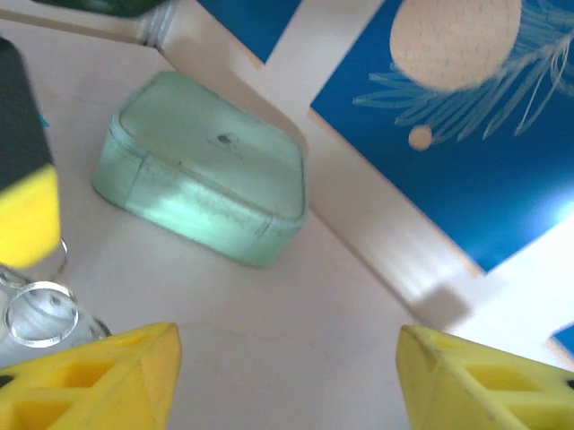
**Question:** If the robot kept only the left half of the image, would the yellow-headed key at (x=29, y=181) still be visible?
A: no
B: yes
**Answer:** B

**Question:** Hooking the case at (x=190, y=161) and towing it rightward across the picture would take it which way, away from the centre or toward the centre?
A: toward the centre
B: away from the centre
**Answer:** A

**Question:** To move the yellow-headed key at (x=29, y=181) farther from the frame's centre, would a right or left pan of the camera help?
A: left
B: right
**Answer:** B

